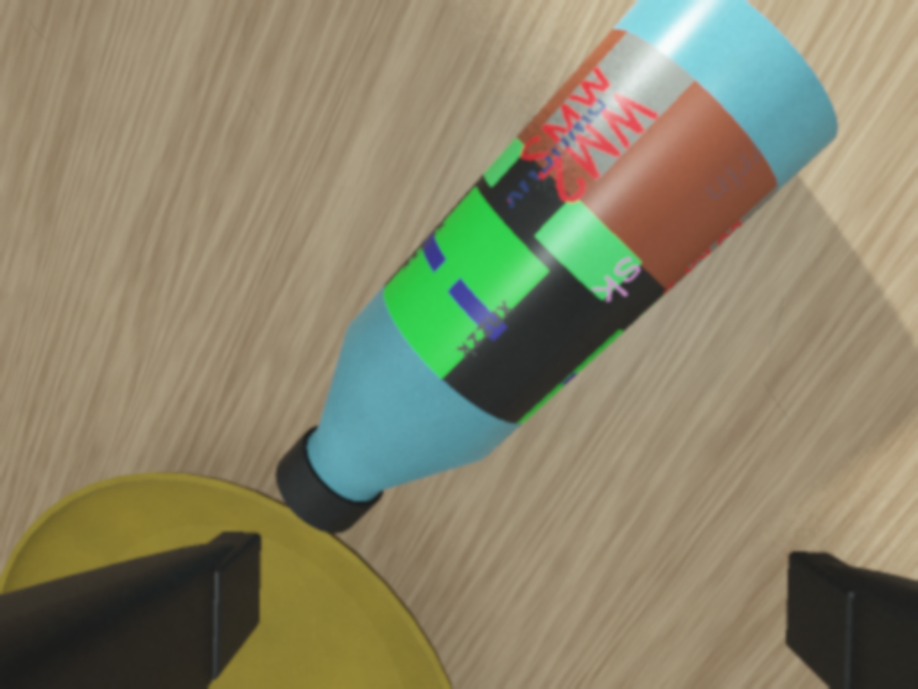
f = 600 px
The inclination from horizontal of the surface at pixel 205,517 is 22°.
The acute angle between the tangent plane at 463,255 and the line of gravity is 60°.
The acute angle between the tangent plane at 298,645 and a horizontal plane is 0°.
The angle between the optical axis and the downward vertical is 18°.
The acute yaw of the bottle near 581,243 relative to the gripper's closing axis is 47°.
